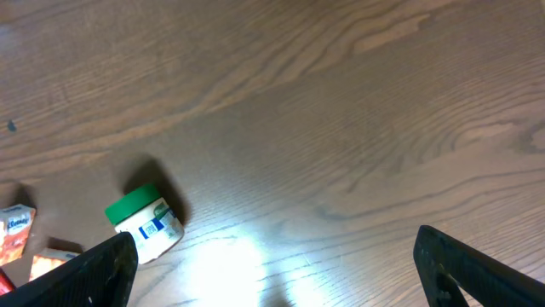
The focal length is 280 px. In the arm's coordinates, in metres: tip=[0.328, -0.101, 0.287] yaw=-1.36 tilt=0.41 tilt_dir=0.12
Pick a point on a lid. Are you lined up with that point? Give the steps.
Lid: pixel (145, 195)
Spot straight below the gripper: (263, 172)
Error right in the image ≈ -0.146 m
Error up in the image ≈ -0.025 m
Image right, in the arm's axes = (cos(yaw), sin(yaw)) = (cos(-1.36), sin(-1.36)) = (0.209, -0.978)
Image up, in the arm's axes = (-sin(yaw), cos(yaw)) = (0.978, 0.209)
Move = error right × image right + error up × image up = -0.146 × (0.209, -0.978) + (-0.025) × (0.978, 0.209) = (-0.055, 0.138) m
New position = tip + move = (0.328, -0.101) + (-0.055, 0.138) = (0.273, 0.037) m
Distance to move = √((-0.055)² + 0.138²) = 0.149 m
Lined up (within 0.02 m)? 0.149 ≥ 0.02, so no
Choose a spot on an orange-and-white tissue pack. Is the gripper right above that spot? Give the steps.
Orange-and-white tissue pack: pixel (18, 214)
Spot straight below the gripper: (263, 172)
Error right in the image ≈ -0.325 m
Error up in the image ≈ -0.055 m
Image right, in the arm's axes = (cos(yaw), sin(yaw)) = (cos(-1.36), sin(-1.36)) = (0.209, -0.978)
Image up, in the arm's axes = (-sin(yaw), cos(yaw)) = (0.978, 0.209)
Move = error right × image right + error up × image up = -0.325 × (0.209, -0.978) + (-0.055) × (0.978, 0.209) = (-0.122, 0.306) m
New position = tip + move = (0.328, -0.101) + (-0.122, 0.306) = (0.206, 0.205) m
Distance to move = √((-0.122)² + 0.306²) = 0.329 m
Lined up (within 0.02 m)? 0.329 ≥ 0.02, so no
